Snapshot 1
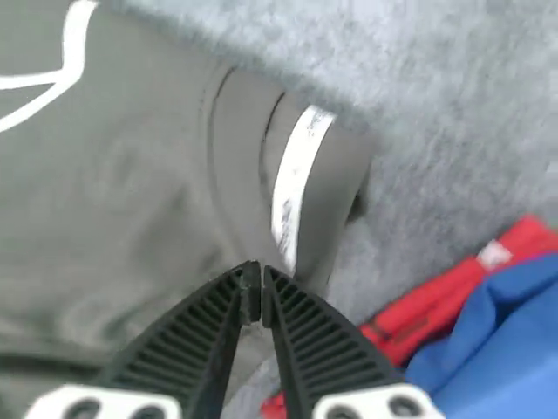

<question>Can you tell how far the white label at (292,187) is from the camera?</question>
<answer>15.8 centimeters.</answer>
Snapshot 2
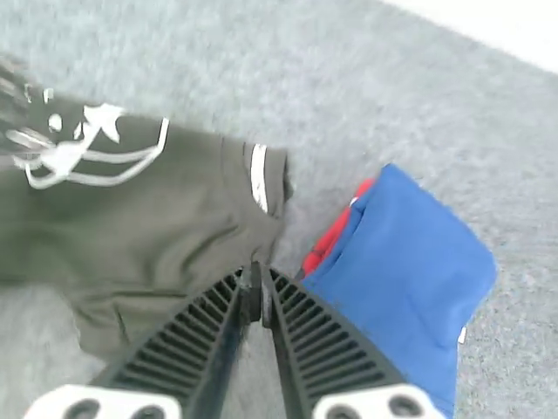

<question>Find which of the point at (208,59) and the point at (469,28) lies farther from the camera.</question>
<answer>The point at (469,28).</answer>
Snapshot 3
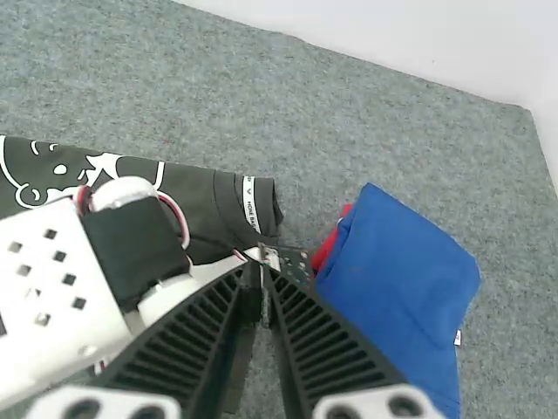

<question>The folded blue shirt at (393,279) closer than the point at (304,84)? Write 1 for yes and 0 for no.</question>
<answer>1</answer>
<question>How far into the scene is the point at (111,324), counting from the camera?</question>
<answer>12.2 centimeters.</answer>
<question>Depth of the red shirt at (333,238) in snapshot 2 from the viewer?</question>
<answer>34.7 centimeters.</answer>
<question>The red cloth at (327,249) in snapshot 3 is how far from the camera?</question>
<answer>37.2 centimeters.</answer>
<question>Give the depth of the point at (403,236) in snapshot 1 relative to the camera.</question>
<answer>17.7 centimeters.</answer>
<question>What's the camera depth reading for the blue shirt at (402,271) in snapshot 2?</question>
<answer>32.5 centimeters.</answer>
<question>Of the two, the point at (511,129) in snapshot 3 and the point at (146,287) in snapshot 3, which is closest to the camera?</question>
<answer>The point at (146,287) in snapshot 3.</answer>
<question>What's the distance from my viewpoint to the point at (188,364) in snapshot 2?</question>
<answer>8.9 centimeters.</answer>
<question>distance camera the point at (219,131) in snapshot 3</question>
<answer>41.3 centimeters.</answer>
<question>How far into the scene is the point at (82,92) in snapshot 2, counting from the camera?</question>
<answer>32.7 centimeters.</answer>
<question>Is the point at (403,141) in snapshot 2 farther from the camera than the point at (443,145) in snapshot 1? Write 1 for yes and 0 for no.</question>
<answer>1</answer>
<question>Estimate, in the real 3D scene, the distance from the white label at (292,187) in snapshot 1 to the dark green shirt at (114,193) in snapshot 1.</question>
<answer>7.1 centimeters.</answer>
